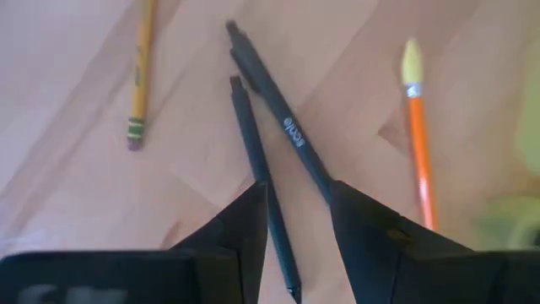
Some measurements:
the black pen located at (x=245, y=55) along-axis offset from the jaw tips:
0.063 m.
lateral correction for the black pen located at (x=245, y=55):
Left.
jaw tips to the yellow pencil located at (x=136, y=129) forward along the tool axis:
0.058 m.
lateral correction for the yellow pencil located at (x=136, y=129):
Left 0.089 m.
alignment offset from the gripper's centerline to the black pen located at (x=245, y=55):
Left 0.024 m, up 0.053 m.
